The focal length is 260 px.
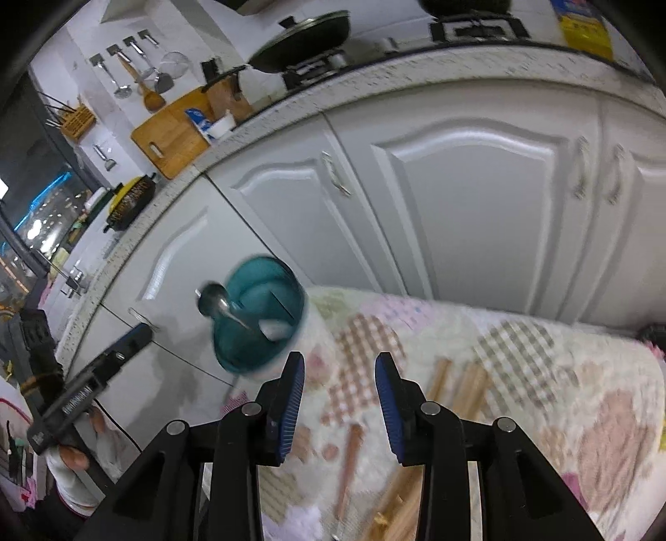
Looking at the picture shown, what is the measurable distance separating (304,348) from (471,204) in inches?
14.87

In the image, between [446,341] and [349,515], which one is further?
[446,341]

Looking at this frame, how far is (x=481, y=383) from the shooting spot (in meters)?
0.221

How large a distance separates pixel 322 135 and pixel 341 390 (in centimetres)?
41.7

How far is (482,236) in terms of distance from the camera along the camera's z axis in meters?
0.440

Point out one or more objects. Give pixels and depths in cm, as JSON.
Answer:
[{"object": "quilt-covered desk", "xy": [520, 358], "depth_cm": 21.3}, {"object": "metal spoon", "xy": [217, 302], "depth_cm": 26.9}]

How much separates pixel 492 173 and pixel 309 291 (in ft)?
1.194

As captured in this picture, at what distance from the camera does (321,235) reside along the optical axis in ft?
2.244

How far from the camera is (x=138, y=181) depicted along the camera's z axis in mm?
677

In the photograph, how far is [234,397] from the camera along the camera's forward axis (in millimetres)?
358

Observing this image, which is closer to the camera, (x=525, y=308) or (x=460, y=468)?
(x=460, y=468)

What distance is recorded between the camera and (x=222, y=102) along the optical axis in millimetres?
711

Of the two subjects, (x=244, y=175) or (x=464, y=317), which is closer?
(x=464, y=317)

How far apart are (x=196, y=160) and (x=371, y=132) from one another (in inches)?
20.07

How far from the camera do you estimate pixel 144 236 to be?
515 mm

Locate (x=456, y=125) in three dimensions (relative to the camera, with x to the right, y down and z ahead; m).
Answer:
(0.177, -0.249, 0.284)

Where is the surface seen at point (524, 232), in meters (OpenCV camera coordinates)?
(0.352, -0.117, 0.372)

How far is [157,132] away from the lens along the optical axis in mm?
652
